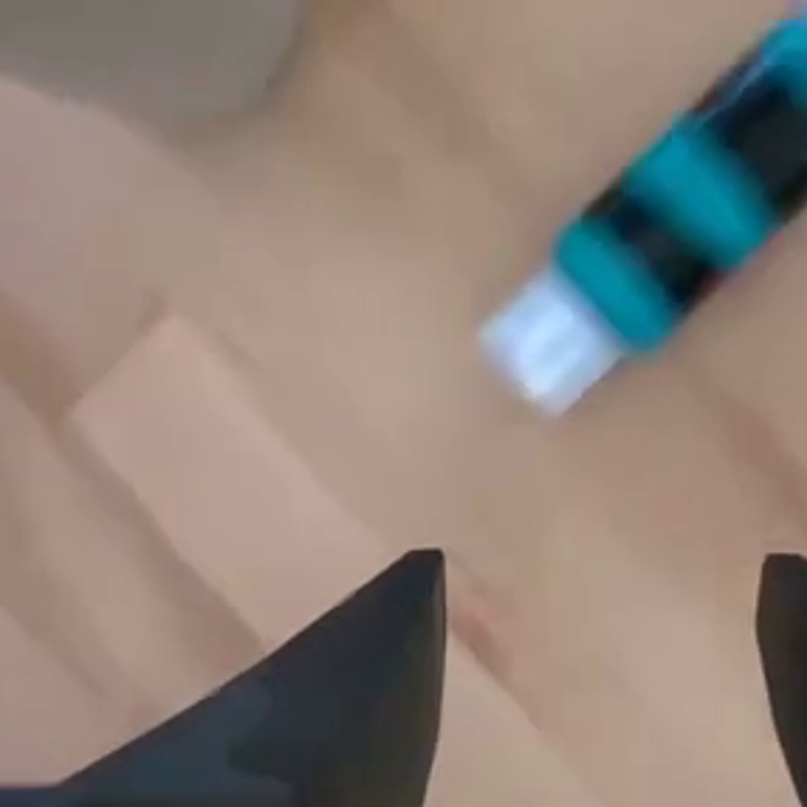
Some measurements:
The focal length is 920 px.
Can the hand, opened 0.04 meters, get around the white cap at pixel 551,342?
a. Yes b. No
a.
